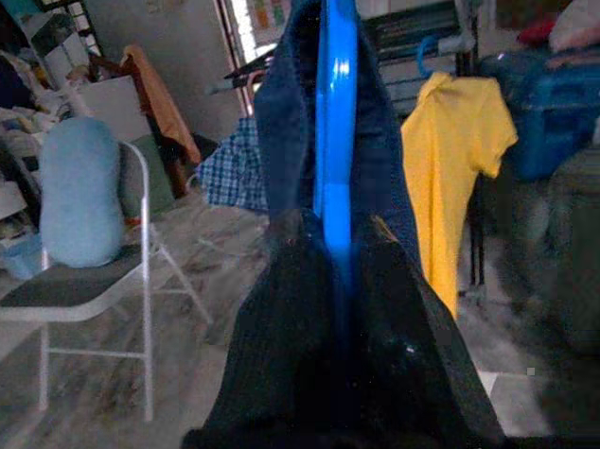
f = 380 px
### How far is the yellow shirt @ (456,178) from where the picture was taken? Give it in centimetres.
74.3 centimetres from the camera.

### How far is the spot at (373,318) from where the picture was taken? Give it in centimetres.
6.3 centimetres from the camera.

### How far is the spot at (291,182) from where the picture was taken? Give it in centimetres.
13.6 centimetres from the camera.

